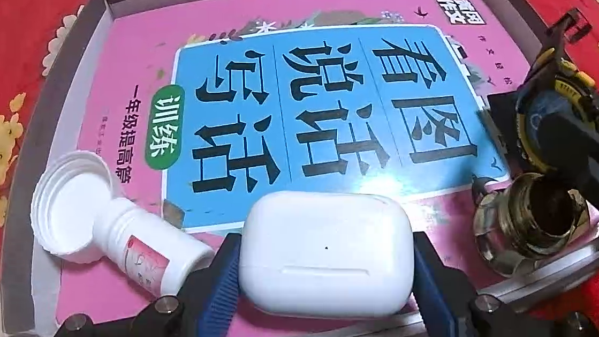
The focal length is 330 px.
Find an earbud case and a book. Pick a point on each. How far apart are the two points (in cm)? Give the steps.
Earbud case: pixel (326, 254), depth ≈ 9.9 cm
Book: pixel (332, 102), depth ≈ 16.3 cm
Gap across the image ≈ 5.7 cm
Depth gap = 16.3 - 9.9 = 6.4 cm
Total distance = sqrt(gap across the image^2 + depth gap^2) = sqrt(5.7^2 + 6.4^2) = 8.6 cm
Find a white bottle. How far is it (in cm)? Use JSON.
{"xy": [150, 236], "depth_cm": 10.2}
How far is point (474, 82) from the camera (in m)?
0.179
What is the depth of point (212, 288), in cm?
8.3
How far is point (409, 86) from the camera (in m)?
0.172
